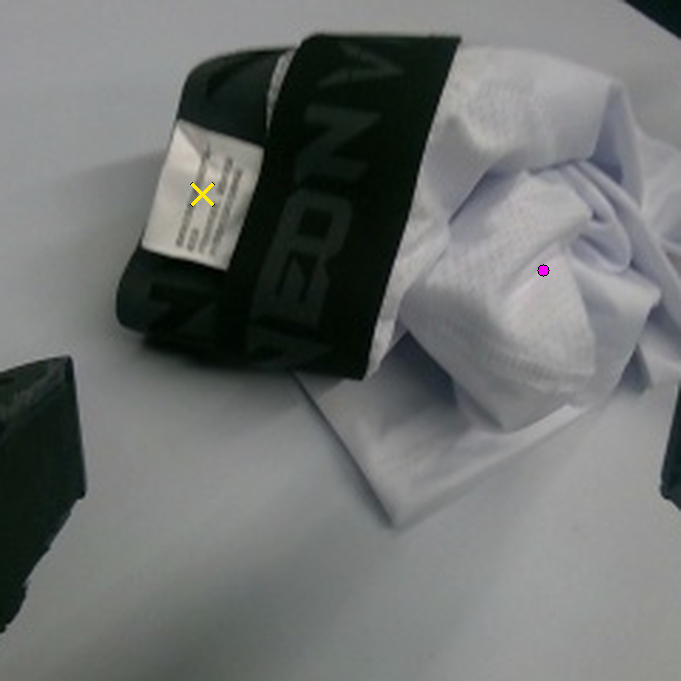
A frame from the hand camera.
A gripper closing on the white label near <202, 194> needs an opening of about 20 mm.
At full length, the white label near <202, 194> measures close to 30 mm.
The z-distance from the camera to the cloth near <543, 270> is 149 mm.
